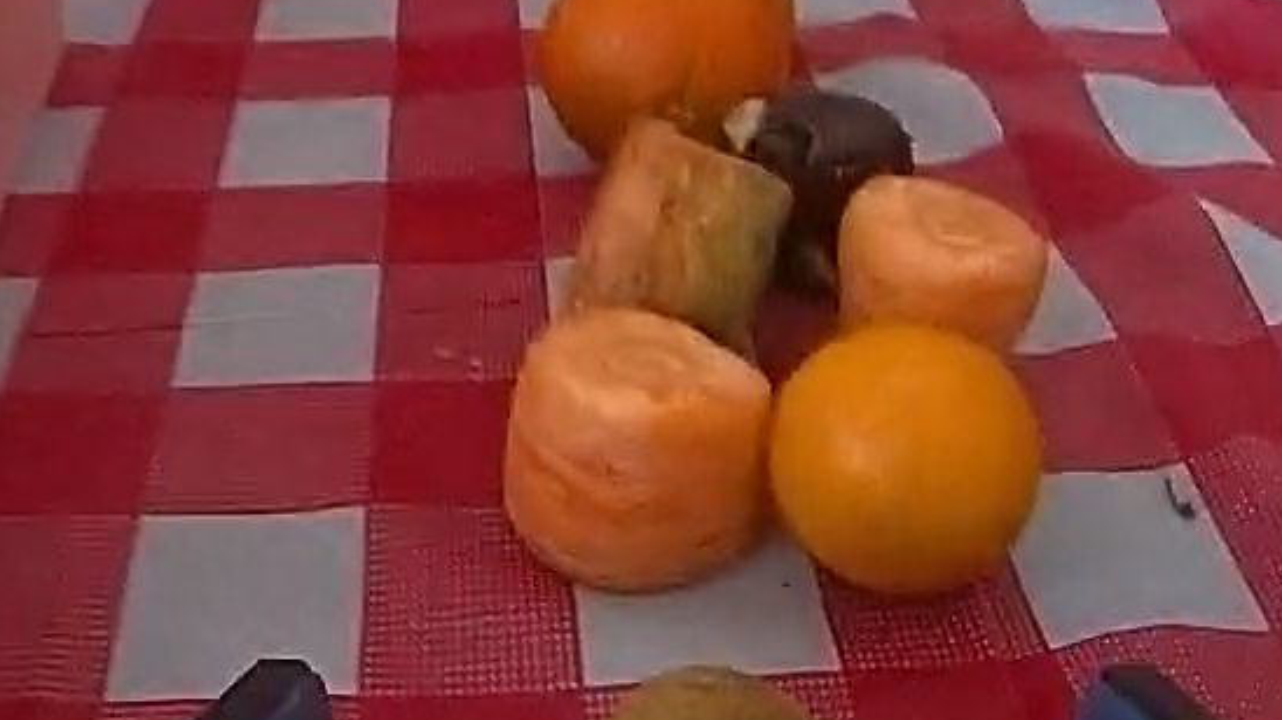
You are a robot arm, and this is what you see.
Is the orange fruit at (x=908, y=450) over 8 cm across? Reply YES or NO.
NO

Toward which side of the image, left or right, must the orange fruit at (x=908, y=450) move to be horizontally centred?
left

